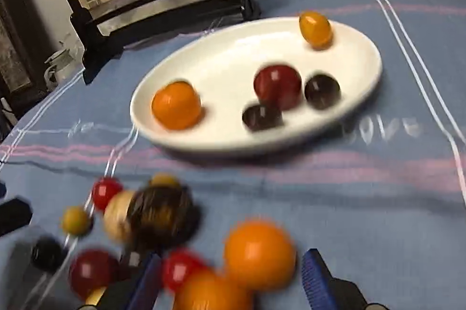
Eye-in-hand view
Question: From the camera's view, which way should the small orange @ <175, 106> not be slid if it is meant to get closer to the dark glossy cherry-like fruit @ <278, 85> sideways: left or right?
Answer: left

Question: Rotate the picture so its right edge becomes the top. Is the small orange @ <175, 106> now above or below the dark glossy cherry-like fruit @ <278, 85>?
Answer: below

